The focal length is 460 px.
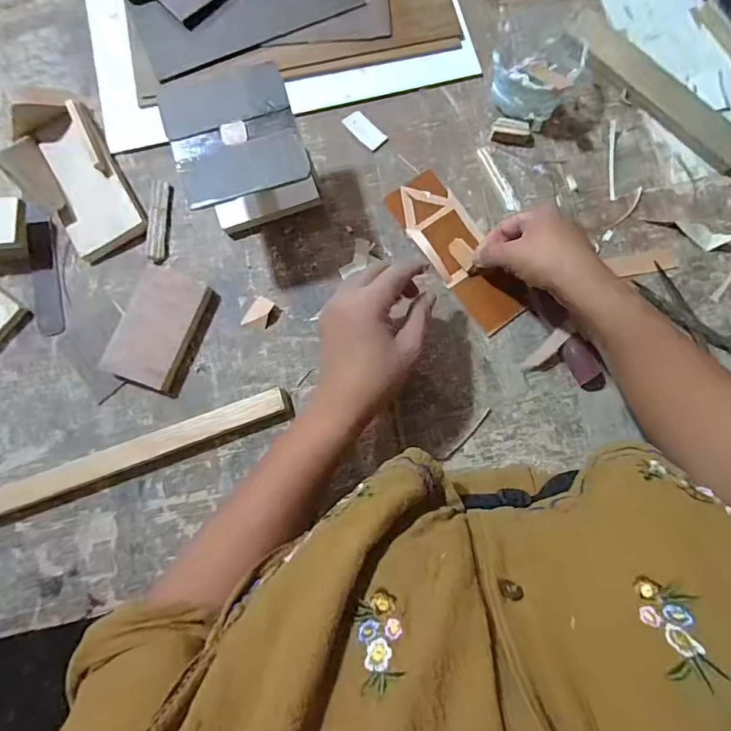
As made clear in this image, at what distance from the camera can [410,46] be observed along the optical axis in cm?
46.1

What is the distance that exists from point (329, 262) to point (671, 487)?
331 millimetres

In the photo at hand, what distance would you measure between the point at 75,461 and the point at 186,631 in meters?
0.225

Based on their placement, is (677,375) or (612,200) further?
(612,200)

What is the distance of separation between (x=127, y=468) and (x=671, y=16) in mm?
744

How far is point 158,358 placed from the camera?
43.0 centimetres

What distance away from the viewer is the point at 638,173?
44.3cm

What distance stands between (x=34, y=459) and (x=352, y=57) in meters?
0.504

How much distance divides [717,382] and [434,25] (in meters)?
0.447

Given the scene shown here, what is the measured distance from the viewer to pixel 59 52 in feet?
1.565

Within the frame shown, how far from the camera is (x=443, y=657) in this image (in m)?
0.184

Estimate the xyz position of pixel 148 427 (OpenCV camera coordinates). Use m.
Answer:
(-0.198, 0.053, 0.438)

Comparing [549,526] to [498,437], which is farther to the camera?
[498,437]

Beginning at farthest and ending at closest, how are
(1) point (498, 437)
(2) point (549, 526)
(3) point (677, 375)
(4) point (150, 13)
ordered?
1. (4) point (150, 13)
2. (1) point (498, 437)
3. (3) point (677, 375)
4. (2) point (549, 526)

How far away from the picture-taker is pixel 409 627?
19.8 centimetres

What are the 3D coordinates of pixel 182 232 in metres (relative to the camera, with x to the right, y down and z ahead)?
(-0.181, -0.135, 0.454)

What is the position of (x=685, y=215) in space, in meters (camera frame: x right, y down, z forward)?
(0.328, -0.155, 0.435)

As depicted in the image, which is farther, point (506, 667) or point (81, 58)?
point (81, 58)

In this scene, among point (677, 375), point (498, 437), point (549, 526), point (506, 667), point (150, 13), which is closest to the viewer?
point (506, 667)

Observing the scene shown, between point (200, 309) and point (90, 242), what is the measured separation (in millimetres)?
131

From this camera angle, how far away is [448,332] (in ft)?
1.420

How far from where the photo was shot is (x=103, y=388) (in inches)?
17.32

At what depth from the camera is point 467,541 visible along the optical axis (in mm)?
250
